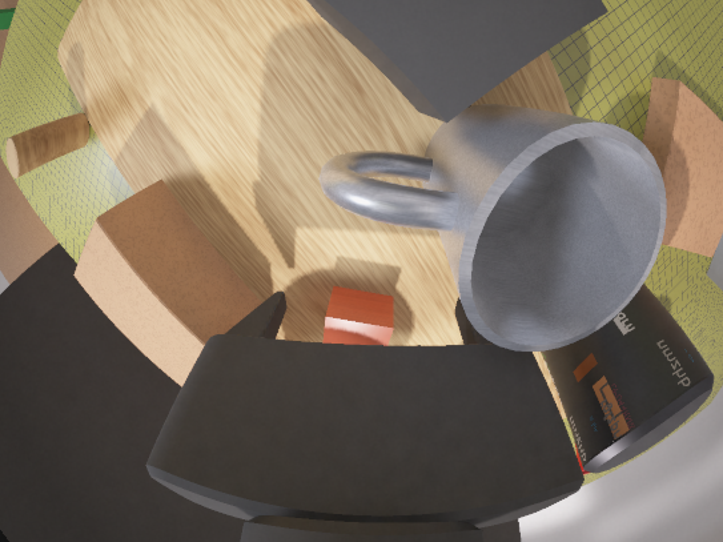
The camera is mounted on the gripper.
How far from the can seen at 629,382 is the box seen at 161,280 in metres? Answer in a sentence.
Going straight from the box seen at 161,280 to the can seen at 629,382 covers 0.20 m.
So how far away from us is the block seen at 358,317 in this picture in metres? Answer in a sentence.
The z-distance from the camera to the block seen at 358,317 is 0.14 m.
From the camera's point of view, is the cube seen at 444,9 more than 0.02 m away? Reply YES or NO.
YES.
Looking at this photo, what's the depth of the mug seen at 537,231 in metres? Answer in a sentence.
The mug seen at 537,231 appears at a camera distance of 0.11 m.
which one is more distant the point at 224,220 or the box seen at 161,280
Answer in a sentence.
Of the two, the point at 224,220 and the box seen at 161,280, the farther is the point at 224,220.
